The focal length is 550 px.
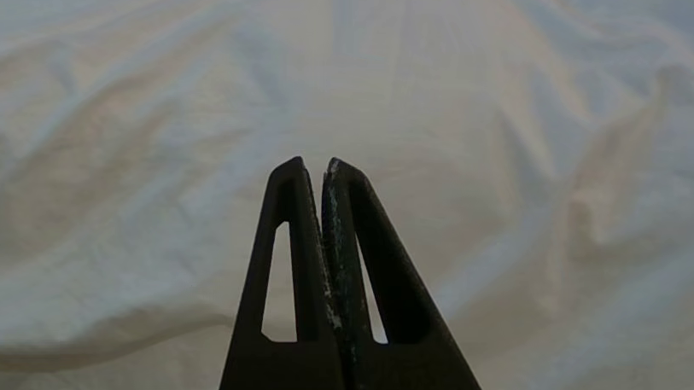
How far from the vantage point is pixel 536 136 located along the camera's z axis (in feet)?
1.191

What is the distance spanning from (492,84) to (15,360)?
38.2cm

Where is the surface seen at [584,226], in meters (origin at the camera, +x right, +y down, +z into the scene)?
(0.150, 0.020, 0.374)

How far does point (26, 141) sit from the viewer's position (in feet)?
1.148

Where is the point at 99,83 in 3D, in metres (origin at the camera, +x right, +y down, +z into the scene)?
(-0.171, -0.077, 0.364)

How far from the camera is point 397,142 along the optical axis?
354mm

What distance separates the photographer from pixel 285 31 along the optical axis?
402 millimetres

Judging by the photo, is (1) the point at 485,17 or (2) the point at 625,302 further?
(1) the point at 485,17

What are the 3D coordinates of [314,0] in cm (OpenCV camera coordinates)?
(-2.6, -15.0, 42.6)

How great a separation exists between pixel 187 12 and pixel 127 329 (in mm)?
241

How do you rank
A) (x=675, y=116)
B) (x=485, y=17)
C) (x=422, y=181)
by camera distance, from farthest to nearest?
1. (x=485, y=17)
2. (x=675, y=116)
3. (x=422, y=181)

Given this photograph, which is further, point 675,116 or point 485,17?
point 485,17

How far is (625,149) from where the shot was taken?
0.378 m

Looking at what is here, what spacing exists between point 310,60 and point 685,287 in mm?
279

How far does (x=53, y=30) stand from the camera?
0.394m

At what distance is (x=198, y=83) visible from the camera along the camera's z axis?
375 millimetres

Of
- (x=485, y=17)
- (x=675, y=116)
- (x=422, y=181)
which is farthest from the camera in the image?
(x=485, y=17)

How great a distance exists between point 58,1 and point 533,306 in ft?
1.398

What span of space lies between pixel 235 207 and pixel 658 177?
10.65 inches

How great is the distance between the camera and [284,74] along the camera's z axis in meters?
0.377

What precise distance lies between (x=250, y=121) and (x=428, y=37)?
14.3 cm

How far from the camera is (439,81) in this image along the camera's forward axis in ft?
1.239

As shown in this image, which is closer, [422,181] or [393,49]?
[422,181]
